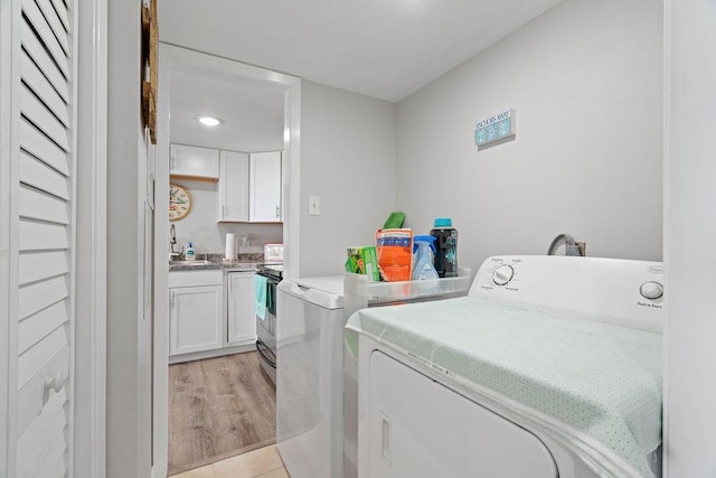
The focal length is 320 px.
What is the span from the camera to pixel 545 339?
0.70 meters

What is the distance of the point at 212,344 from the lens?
126 inches

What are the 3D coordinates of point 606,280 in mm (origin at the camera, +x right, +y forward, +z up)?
(720, 913, -120)

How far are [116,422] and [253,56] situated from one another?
1.71 m

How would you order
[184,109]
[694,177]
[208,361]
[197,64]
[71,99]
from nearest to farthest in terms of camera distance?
[694,177], [71,99], [197,64], [184,109], [208,361]

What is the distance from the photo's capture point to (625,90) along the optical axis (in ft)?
3.57

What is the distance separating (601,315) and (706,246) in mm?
558

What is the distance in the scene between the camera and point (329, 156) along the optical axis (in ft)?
6.56

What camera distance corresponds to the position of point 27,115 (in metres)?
0.43

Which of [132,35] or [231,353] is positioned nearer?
[132,35]

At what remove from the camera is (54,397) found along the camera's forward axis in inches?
21.6

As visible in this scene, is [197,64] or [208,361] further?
[208,361]

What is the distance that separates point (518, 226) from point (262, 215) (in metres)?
3.10

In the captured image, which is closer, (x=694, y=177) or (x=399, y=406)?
(x=694, y=177)

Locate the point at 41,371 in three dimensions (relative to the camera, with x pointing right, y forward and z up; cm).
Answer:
(-50, 50, -21)

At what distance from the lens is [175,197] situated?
3.75m

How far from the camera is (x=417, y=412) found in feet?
2.40

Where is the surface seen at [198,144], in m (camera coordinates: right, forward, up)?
(-1.79, 3.55, 1.06)

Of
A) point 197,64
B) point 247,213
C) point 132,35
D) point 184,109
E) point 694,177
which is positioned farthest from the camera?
point 247,213

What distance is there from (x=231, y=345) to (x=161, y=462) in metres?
1.80

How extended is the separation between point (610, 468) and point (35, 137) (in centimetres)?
92

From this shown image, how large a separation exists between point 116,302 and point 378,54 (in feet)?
5.23

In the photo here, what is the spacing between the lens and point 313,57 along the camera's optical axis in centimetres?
170
